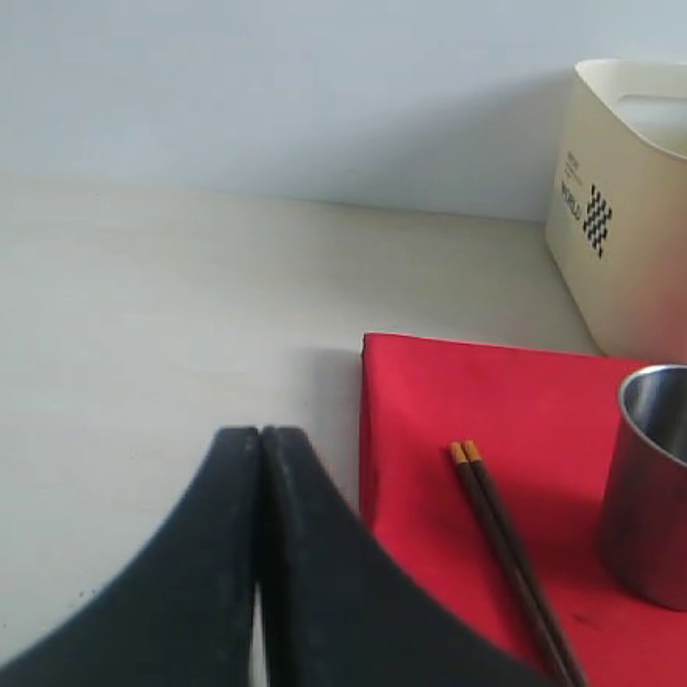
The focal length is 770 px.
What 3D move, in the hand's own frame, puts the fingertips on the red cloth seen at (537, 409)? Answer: 0.155m right; 0.151m down; 0.282m forward
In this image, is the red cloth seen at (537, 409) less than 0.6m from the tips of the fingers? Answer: Yes
